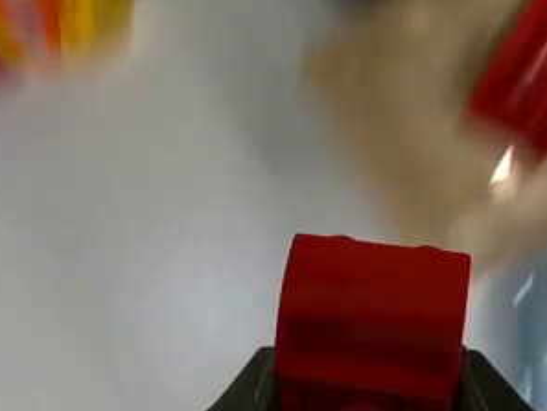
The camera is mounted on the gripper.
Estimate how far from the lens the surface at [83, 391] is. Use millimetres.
314

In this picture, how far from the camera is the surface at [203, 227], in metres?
0.290

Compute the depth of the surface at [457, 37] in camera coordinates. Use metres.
0.256

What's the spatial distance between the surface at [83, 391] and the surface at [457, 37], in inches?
8.2

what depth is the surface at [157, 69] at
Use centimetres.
28.1

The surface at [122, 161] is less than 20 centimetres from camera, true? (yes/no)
no

